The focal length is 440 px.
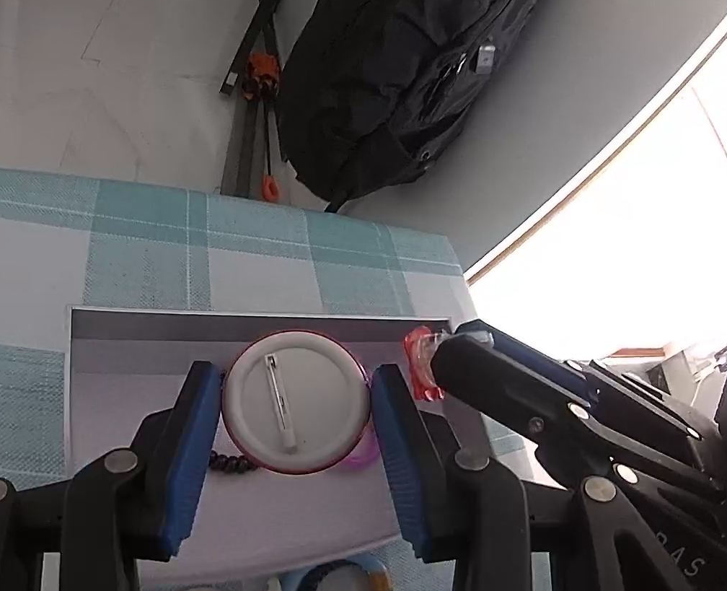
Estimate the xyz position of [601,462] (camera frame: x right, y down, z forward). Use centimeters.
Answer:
(6.4, 4.3, 9.9)

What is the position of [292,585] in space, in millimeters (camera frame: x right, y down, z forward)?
(-26, 129, 165)

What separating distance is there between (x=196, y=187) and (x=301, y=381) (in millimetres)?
788

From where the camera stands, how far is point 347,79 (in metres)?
0.437

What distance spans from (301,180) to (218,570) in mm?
486

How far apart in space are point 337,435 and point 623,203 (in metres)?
0.458

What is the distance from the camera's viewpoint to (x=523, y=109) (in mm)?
424

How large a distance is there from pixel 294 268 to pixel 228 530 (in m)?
0.161

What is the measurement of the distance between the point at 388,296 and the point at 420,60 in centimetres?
25.2

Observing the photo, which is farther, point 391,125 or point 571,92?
point 391,125

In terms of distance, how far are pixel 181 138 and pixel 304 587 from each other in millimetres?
911

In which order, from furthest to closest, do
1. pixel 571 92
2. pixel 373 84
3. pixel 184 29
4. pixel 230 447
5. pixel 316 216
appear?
pixel 184 29 > pixel 373 84 > pixel 571 92 > pixel 316 216 > pixel 230 447

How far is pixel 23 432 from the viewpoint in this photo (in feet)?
0.467

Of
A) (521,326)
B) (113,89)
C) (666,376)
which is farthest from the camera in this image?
(666,376)

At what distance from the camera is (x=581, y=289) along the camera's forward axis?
2.038 feet

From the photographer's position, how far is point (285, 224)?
292 mm

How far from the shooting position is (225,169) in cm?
87.8

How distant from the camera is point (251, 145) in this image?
930mm

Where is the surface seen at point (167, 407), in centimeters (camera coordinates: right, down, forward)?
(-8.8, 5.3, 18.6)

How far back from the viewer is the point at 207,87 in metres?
0.993

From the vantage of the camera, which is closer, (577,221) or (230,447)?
(230,447)

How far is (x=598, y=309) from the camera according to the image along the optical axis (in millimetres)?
721

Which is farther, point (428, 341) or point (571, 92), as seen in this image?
point (571, 92)
